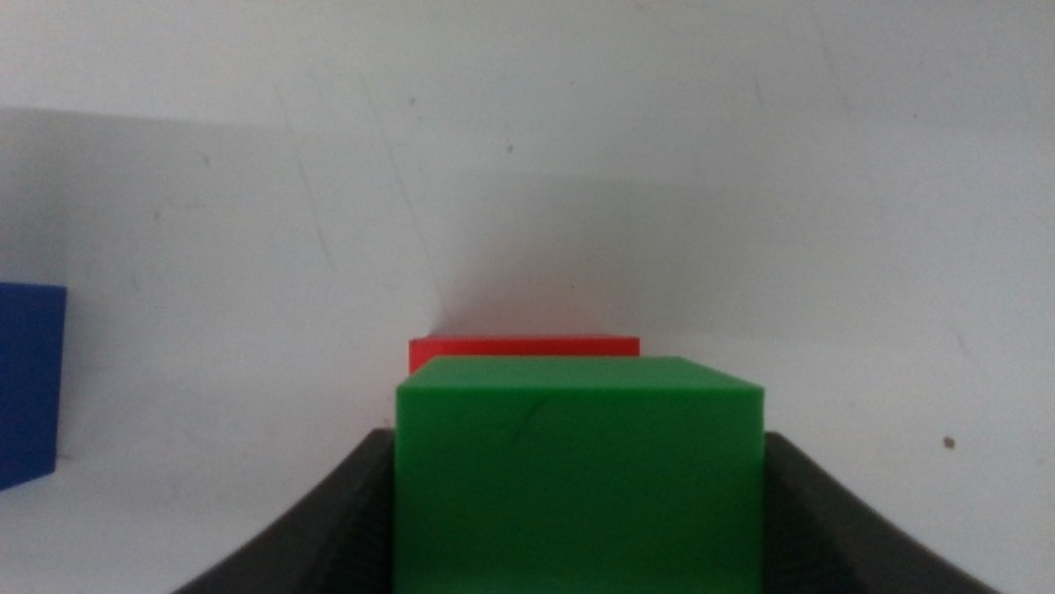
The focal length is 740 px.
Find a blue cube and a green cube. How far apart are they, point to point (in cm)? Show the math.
Blue cube: at (28, 383), depth ~ 18.4 cm
Green cube: at (577, 476), depth ~ 10.6 cm
Gap across the image ~ 12.9 cm
Depth gap = 18.4 - 10.6 = 7.8 cm
Straight-line distance = sqrt(gap across the image**2 + depth gap**2) = sqrt(12.9**2 + 7.8**2) = 15.1 cm
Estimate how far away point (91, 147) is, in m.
0.199
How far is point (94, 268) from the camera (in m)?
0.197
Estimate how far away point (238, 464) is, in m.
0.197
